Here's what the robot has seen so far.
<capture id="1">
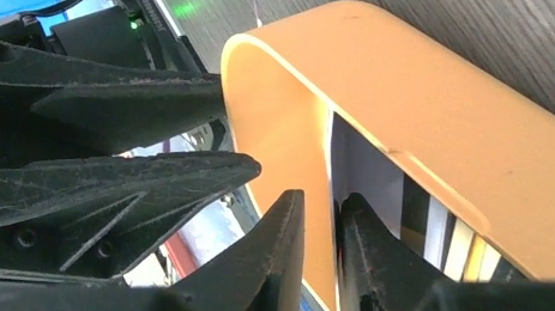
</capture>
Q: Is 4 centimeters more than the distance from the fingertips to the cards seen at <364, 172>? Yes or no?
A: yes
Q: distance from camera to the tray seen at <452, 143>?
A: 10.5 centimeters, roughly.
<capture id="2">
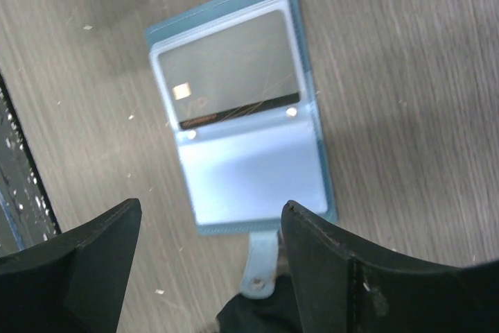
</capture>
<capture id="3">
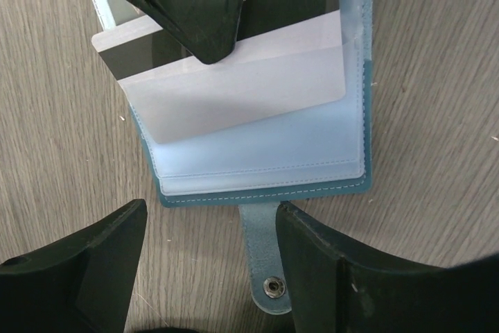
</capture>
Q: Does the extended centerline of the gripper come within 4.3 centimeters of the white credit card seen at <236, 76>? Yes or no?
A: no
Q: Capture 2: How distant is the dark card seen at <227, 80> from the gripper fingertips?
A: 8.6 centimeters.
